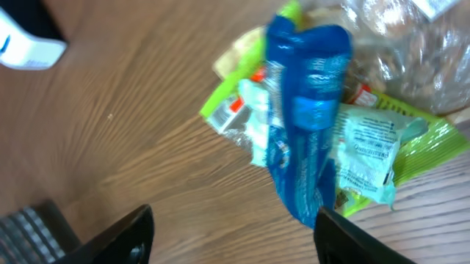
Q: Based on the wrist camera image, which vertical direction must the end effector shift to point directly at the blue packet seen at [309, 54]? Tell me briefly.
Move the hand up.
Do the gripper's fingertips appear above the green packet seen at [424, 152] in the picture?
No.
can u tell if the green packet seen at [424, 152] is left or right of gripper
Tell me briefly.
Right, judging by the image.
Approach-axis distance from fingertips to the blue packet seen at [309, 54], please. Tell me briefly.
Approximately 5.2 centimetres.
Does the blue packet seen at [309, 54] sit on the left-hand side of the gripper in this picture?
No
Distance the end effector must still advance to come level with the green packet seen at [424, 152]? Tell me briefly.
Something like 8.3 centimetres.
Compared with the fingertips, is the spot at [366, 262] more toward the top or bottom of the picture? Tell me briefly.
The spot at [366, 262] is closer to the bottom edge than the fingertips.
